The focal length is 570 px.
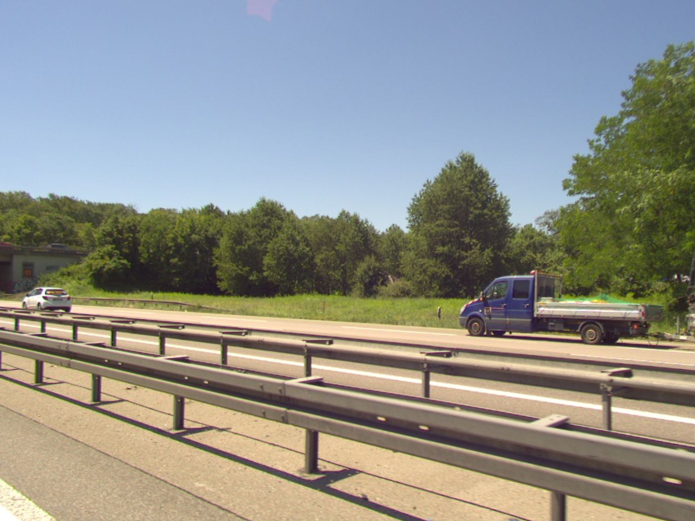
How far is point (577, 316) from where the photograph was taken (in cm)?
1824

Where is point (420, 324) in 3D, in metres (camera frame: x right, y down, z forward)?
(3.74, 3.18, 28.83)

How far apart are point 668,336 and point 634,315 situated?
1.26 m

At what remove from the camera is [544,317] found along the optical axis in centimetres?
1906

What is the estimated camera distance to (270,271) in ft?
241

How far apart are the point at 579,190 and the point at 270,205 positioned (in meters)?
48.7

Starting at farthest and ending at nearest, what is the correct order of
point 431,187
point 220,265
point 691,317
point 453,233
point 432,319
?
1. point 220,265
2. point 431,187
3. point 453,233
4. point 432,319
5. point 691,317

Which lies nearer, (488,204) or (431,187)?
(488,204)

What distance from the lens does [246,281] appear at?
7735cm

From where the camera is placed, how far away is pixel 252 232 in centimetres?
7674

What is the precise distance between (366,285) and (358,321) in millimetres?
33261

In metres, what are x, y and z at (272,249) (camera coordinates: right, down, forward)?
(-9.28, -1.29, 72.82)

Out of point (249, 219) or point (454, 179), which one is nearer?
point (454, 179)

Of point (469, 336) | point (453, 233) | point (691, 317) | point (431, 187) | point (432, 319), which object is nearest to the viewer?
point (691, 317)

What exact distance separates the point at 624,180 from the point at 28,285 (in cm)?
8105

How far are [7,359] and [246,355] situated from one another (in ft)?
15.2

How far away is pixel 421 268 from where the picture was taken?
57891mm

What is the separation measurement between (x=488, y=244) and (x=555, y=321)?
35683mm

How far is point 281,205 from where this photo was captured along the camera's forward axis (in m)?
79.7

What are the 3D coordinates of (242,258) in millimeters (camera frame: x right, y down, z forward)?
(-13732, -218, 76518)

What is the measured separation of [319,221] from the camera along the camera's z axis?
3148 inches

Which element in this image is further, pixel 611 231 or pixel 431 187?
pixel 431 187

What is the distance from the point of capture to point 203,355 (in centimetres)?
1270
